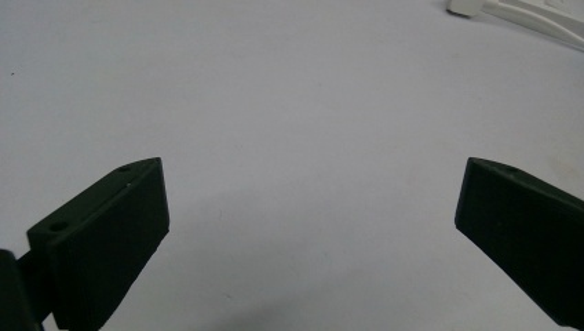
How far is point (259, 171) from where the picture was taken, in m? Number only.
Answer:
0.183
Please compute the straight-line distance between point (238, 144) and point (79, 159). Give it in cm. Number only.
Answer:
9.2
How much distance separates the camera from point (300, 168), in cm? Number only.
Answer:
18.7
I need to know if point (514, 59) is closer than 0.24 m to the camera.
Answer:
nope
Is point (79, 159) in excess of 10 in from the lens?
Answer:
nope
